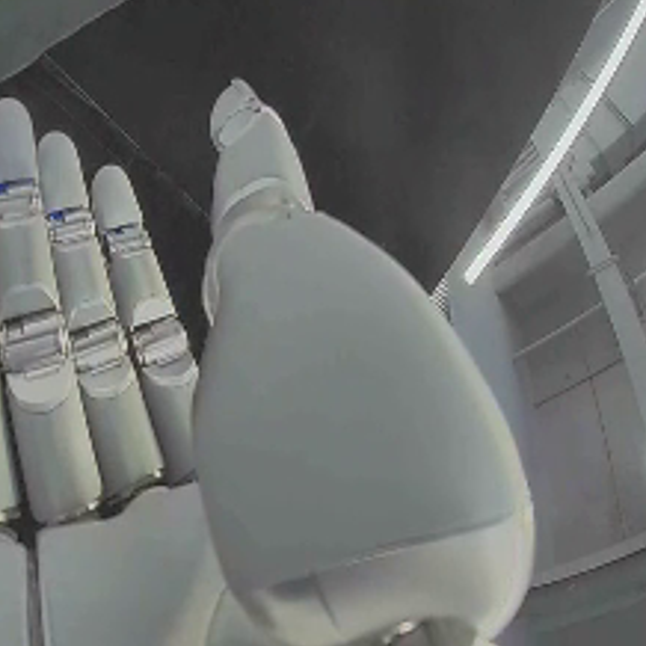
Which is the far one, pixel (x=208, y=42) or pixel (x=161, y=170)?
pixel (x=161, y=170)
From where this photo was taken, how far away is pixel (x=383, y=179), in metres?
1.087
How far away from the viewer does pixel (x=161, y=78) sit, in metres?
0.788
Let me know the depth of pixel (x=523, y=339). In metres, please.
2.694
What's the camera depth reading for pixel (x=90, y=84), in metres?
0.759
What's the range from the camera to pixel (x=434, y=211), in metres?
1.178
